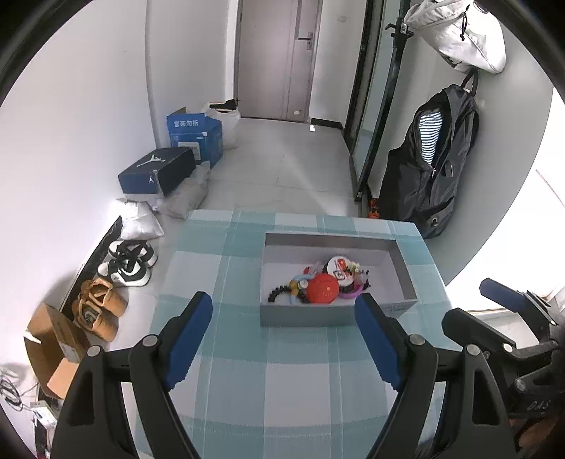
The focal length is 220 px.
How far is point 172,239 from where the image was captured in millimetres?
865

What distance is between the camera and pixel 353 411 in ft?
0.58

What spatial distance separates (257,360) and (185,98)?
165.2 centimetres

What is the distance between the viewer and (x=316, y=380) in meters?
0.20

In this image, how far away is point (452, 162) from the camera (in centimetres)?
36.5

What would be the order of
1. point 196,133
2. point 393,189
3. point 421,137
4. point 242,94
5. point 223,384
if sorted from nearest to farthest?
1. point 223,384
2. point 421,137
3. point 393,189
4. point 196,133
5. point 242,94

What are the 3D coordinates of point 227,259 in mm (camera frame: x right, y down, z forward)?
(-79, 27, 304)

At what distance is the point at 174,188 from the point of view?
2.942ft

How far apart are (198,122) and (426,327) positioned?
1.33 metres

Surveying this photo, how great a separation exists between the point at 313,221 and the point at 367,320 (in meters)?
0.29

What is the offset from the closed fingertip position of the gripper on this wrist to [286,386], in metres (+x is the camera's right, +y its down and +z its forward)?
(0.005, 0.121, 0.066)

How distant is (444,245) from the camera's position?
490mm

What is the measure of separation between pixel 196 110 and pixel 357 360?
1843 millimetres

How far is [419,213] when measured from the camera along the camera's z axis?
1.534ft

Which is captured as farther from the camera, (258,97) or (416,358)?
(258,97)

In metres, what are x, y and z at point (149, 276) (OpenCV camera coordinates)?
(-0.508, 0.136, 0.711)

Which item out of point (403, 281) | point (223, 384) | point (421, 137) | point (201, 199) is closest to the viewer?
point (223, 384)

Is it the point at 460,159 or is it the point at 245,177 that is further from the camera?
the point at 245,177

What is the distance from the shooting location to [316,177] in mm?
1334

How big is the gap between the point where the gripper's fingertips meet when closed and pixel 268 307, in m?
0.08

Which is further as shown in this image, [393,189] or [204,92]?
[204,92]

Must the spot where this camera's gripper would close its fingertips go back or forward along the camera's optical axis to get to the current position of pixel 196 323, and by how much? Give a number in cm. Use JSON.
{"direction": "back", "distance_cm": 4.2}

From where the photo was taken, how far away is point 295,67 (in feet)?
5.67

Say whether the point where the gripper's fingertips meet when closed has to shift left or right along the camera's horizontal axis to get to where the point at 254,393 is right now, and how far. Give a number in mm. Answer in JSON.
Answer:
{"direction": "left", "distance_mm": 30}

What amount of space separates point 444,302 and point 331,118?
7.689ft

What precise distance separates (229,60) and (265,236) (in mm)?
2396

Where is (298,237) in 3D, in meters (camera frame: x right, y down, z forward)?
(0.020, -0.004, 0.268)
